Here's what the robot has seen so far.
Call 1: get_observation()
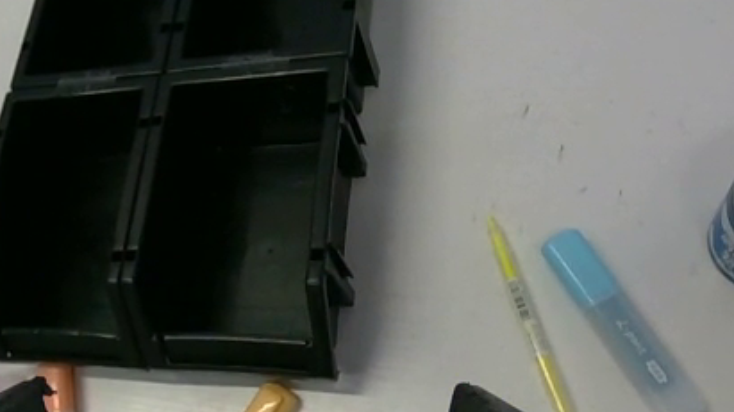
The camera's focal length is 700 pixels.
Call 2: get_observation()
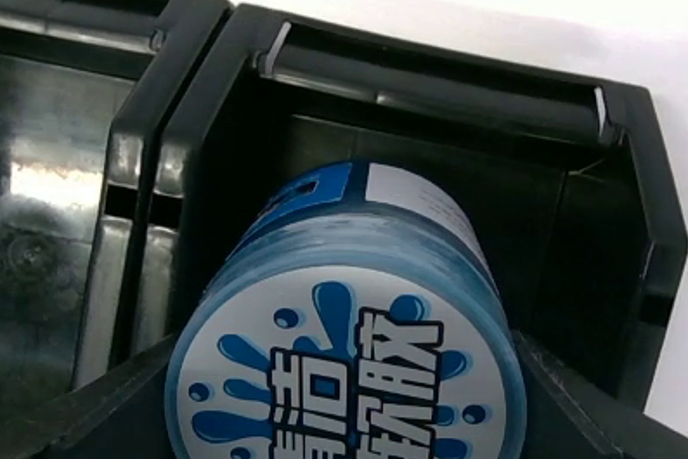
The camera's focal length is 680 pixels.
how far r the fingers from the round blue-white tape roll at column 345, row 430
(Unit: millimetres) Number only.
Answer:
34
